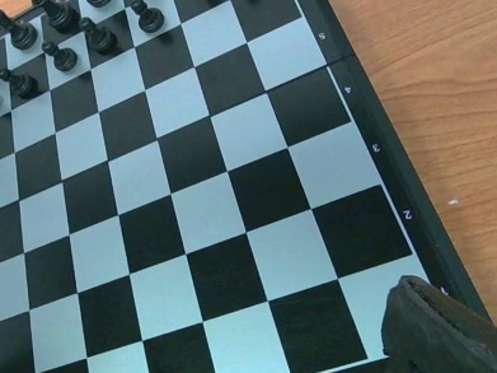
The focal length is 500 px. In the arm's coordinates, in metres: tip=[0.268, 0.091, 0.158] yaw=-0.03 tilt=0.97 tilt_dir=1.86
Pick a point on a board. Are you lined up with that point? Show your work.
Board: at (187, 227)
Going straight down, the gripper lands at: (319, 319)
Error right in the image ≈ -0.058 m
Error up in the image ≈ 0.043 m
Image right, in the arm's axes = (cos(yaw), sin(yaw)) = (cos(-0.03), sin(-0.03)) = (1.000, -0.030)
Image up, in the arm's axes = (-sin(yaw), cos(yaw)) = (0.030, 1.000)
Move = error right · image right + error up · image up = -0.058 · (1.000, -0.030) + 0.043 · (0.030, 1.000) = (-0.057, 0.045) m
Target = tip + move = (0.268, 0.091) + (-0.057, 0.045) = (0.211, 0.136) m
Distance to move = √((-0.057)² + 0.045²) = 0.073 m
Lined up (within 0.02 m)? 0.073 ≥ 0.02, so no
